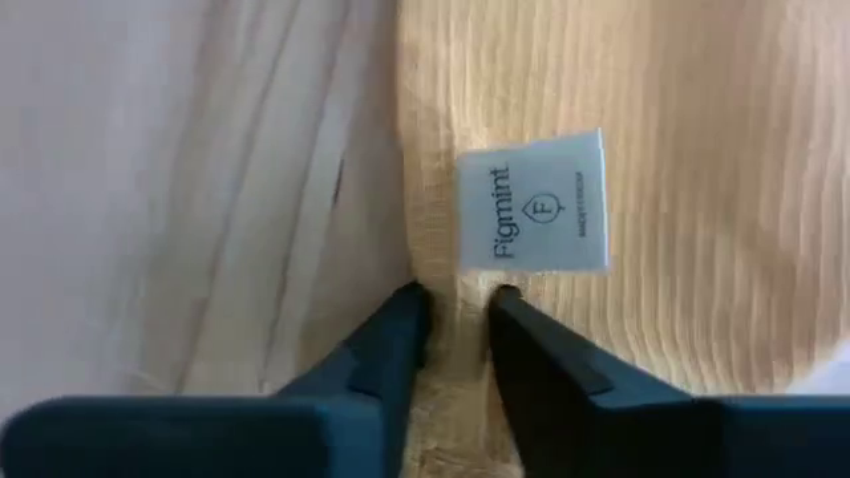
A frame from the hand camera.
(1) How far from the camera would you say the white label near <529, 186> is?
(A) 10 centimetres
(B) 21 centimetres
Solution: A
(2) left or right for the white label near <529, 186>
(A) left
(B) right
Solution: B
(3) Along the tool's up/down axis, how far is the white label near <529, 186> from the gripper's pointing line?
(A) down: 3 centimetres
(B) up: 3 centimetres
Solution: B
